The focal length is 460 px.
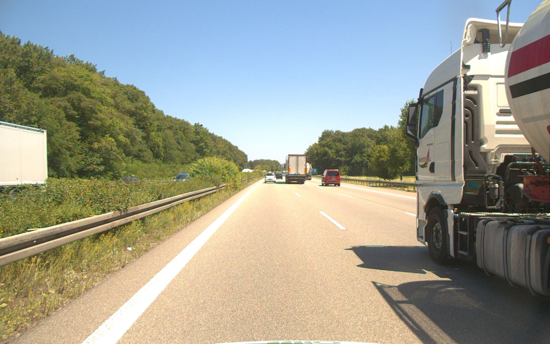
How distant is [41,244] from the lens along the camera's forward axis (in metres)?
6.16

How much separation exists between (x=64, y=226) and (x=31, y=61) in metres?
72.1

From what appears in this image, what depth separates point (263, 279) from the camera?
21.6 ft

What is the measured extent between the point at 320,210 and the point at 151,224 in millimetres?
8464

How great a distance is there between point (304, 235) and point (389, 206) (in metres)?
10.8

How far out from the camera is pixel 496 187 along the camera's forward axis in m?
6.08

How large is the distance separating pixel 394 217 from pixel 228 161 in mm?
22214

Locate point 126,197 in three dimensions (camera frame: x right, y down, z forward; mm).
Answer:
(-3186, 568, 9614)

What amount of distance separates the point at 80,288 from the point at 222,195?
21.3 m

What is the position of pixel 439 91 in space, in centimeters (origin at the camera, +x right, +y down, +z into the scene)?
(272, -126, 787)

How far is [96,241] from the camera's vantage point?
841cm

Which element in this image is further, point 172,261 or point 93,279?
point 172,261

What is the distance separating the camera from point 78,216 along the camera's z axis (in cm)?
834

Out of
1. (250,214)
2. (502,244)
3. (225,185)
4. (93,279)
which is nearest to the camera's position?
(502,244)

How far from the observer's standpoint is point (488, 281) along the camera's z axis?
6.59 m

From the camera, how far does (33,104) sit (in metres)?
55.5

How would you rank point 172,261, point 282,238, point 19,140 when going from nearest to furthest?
point 172,261 → point 282,238 → point 19,140

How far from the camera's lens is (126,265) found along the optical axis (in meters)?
7.52

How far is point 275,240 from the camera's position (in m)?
10.3

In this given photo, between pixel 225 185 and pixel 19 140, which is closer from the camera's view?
pixel 19 140

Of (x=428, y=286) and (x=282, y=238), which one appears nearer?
(x=428, y=286)

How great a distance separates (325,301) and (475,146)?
123 inches

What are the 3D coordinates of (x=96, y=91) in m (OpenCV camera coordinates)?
(-30.04, -12.21, 75.99)
